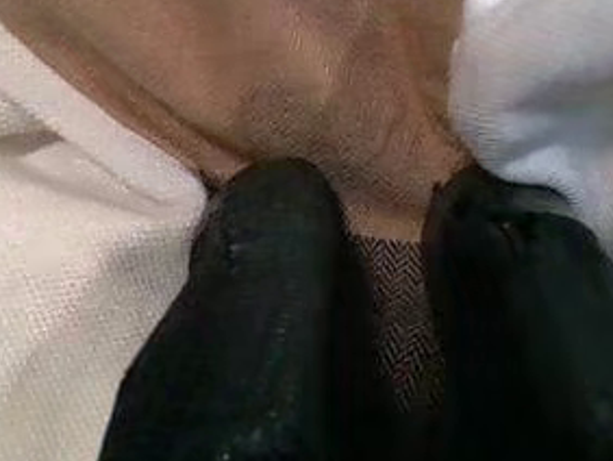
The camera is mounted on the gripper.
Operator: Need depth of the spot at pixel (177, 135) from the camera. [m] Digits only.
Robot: 0.103
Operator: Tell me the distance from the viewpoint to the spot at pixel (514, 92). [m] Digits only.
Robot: 0.084
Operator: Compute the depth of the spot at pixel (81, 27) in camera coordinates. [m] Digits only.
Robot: 0.101
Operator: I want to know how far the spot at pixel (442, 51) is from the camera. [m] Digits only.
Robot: 0.097
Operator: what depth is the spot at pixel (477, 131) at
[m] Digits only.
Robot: 0.088
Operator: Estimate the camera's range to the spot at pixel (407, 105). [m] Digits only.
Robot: 0.097
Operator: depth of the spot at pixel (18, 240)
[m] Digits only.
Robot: 0.099
